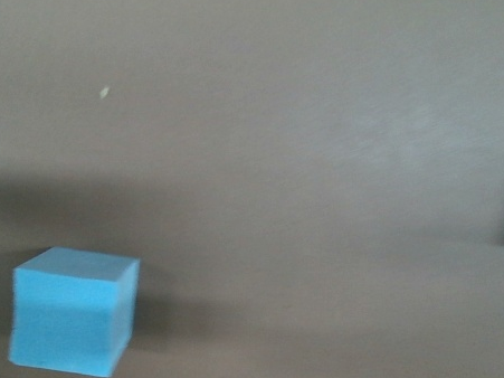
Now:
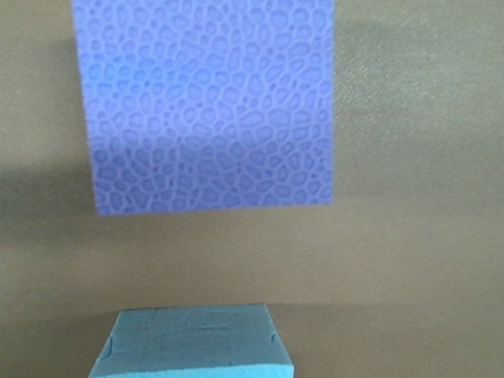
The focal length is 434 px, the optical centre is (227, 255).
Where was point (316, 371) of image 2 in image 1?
out of view
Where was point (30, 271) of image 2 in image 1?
[470, 271]
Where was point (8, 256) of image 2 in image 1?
[462, 261]
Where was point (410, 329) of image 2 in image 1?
out of view
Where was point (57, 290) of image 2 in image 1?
[480, 284]
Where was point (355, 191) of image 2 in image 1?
out of view
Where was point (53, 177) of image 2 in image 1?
[502, 224]
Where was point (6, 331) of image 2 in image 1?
[444, 302]
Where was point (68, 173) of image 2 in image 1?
out of view
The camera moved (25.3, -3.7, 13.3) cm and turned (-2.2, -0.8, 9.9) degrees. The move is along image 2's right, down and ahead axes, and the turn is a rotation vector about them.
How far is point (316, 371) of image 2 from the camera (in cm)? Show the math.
Same point in image 1: out of view, so can't triangulate
Depth by eye ≈ 18.6 cm
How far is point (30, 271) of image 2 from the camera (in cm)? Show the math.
Same point in image 1: (470, 271)
Lens distortion: small
Corrected for the turn = (470, 271) rotated by (2.2, 0.8, -9.9) degrees = (476, 212)
Parallax in x = 476 - 30 = 446 px
Pixels from centre = 476 - 227 = 249 px
Depth = (focal length × move right - pixels from centre × move ahead) / parallax = (434 × 25.3 - 249 × 13.3) / 446 = (10980.2 - 3311.7) / 446 = 7668.5 / 446 = 17.2 cm
